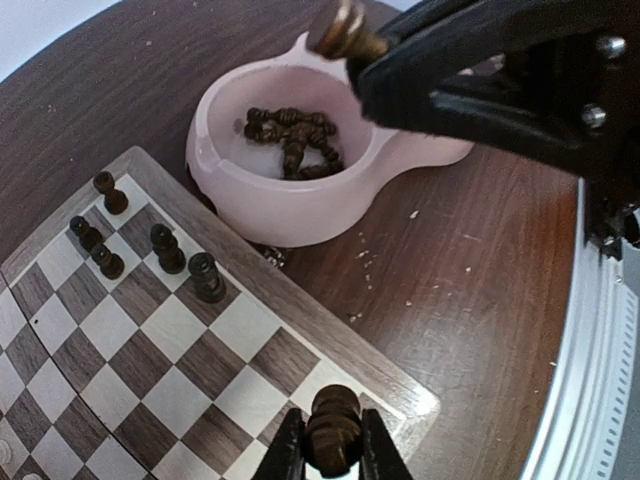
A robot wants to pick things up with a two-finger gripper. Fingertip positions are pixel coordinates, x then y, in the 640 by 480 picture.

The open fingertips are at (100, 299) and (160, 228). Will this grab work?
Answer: No

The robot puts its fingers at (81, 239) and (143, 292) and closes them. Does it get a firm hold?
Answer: No

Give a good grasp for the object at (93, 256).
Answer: [[87, 262], [135, 269]]

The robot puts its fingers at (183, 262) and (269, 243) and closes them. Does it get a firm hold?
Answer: No

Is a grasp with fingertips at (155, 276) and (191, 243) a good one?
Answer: Yes

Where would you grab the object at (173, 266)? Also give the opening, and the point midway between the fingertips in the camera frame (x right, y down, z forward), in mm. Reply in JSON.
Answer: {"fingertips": [[146, 253], [196, 259]], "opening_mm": 32, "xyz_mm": [-93, 4, 183]}

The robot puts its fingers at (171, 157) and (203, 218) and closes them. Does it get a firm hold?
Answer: No

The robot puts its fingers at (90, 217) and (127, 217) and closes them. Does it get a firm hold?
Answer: No

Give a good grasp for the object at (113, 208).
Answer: [[92, 198], [135, 202]]

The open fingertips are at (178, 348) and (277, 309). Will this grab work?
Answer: No

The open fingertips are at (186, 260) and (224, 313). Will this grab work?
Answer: Yes

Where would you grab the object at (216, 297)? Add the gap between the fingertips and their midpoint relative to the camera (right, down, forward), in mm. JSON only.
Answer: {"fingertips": [[182, 251], [239, 316]], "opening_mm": 50, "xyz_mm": [-66, 18, 176]}

